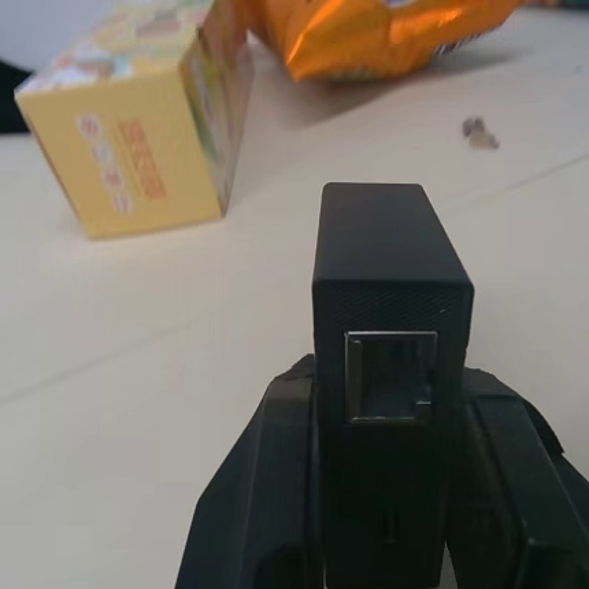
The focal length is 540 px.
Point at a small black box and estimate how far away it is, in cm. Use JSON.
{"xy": [392, 288], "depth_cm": 6.8}
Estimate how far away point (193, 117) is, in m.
0.209
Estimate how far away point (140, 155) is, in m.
0.212
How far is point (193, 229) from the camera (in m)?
0.232
